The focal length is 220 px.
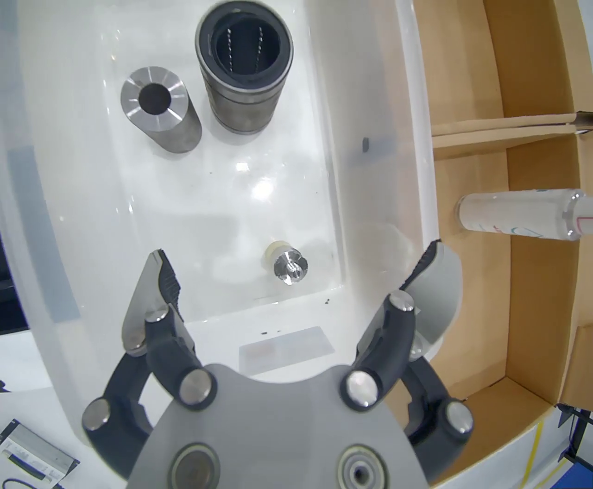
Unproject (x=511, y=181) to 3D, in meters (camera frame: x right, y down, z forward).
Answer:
(0.265, -0.065, 0.242)

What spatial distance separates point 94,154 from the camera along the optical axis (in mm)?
162

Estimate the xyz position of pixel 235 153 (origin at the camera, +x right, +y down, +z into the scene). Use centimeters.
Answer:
(-4.4, -7.0, 18.6)

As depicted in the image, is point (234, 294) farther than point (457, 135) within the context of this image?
Yes

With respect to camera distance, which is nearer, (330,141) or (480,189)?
(330,141)

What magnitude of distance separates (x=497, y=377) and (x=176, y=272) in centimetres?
44.2

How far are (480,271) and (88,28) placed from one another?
0.447 m

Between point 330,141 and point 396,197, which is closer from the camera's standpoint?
point 396,197

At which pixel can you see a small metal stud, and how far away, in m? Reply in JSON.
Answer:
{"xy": [287, 265], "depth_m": 0.174}

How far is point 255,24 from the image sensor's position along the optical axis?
11.5 centimetres

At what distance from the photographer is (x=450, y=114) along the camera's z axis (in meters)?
0.217

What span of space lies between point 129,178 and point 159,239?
2.09 inches

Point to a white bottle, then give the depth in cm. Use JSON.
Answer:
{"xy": [518, 216], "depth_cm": 17.5}

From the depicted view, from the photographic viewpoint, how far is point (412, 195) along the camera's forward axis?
4.73 inches

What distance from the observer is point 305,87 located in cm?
19.0

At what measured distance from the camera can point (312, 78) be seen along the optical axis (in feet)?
0.622

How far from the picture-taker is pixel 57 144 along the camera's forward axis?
15.3 cm

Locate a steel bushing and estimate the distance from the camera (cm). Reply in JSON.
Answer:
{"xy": [160, 115], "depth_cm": 12.8}

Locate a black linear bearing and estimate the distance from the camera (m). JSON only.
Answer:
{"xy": [243, 89], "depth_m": 0.115}

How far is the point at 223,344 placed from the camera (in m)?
0.207

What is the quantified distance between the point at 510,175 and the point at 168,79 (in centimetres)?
35.2
